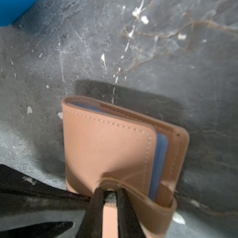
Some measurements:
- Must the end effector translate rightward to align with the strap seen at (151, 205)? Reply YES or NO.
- YES
